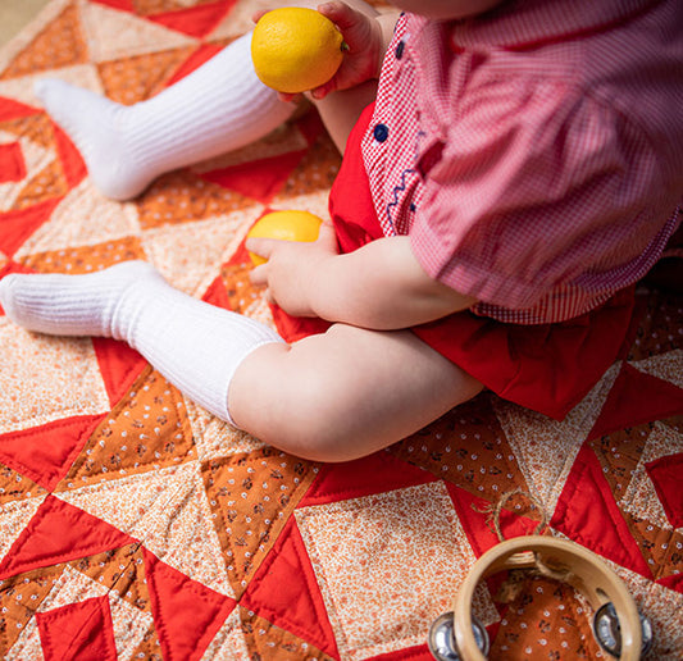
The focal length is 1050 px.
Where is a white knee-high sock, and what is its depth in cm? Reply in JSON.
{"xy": [167, 122], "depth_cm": 87.3}
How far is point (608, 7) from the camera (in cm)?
58.9
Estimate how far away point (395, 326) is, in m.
0.702
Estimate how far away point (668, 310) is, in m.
0.821
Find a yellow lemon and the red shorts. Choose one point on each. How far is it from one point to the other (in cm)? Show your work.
Yellow lemon: at (296, 49), depth ≈ 72.3 cm
Red shorts: at (486, 340), depth ≈ 70.8 cm
Offset across the image ≈ 23.9 cm
Depth offset = 72.3 - 70.8 = 1.5 cm
Total distance = sqrt(offset across the image^2 + depth offset^2) = sqrt(23.9^2 + 1.5^2) = 23.9 cm
